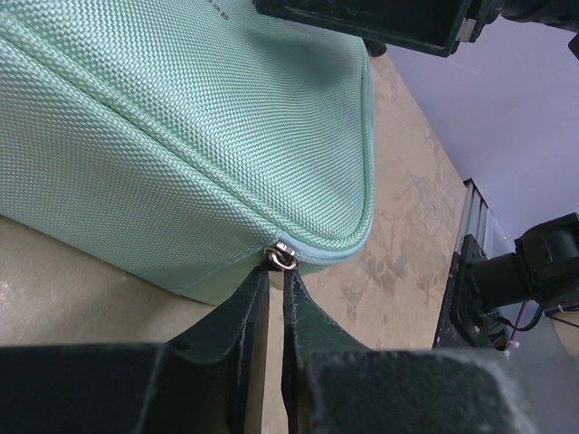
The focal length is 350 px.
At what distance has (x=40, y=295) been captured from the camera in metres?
0.146

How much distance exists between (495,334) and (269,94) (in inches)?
18.22

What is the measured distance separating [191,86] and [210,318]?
0.076 meters

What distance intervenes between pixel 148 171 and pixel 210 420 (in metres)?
0.075

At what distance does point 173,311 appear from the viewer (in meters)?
0.184

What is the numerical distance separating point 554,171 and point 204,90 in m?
0.723

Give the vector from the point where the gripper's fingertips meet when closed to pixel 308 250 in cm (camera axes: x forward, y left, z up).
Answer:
(-1.3, -1.3, 1.3)

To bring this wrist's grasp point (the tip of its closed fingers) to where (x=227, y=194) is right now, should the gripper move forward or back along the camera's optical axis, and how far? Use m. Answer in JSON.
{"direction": "back", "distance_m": 0.029}

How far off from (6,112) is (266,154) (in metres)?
0.078

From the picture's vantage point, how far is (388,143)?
483 mm

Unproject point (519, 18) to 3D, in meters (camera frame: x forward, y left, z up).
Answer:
(0.175, -0.112, 0.101)

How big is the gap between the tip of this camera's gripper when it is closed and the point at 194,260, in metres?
0.035

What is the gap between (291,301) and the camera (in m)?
0.105

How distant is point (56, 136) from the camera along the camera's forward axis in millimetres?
102

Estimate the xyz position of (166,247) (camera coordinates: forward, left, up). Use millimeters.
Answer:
(143, 53, -11)

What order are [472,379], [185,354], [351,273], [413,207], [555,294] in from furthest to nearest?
[413,207]
[555,294]
[351,273]
[185,354]
[472,379]

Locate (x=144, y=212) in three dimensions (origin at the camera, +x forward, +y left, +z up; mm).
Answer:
(125, 54, 3)

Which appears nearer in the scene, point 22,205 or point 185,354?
point 185,354

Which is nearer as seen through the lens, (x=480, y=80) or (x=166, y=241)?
(x=166, y=241)

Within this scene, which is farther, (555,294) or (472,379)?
(555,294)

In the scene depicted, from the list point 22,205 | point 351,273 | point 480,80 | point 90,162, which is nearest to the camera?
point 90,162

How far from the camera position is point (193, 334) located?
8.2cm

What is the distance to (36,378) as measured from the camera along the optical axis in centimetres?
3.2

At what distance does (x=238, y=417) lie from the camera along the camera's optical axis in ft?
0.280

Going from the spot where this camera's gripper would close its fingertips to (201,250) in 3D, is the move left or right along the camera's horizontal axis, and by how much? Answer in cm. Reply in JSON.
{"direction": "left", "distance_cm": 3.0}

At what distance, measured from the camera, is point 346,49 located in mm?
235
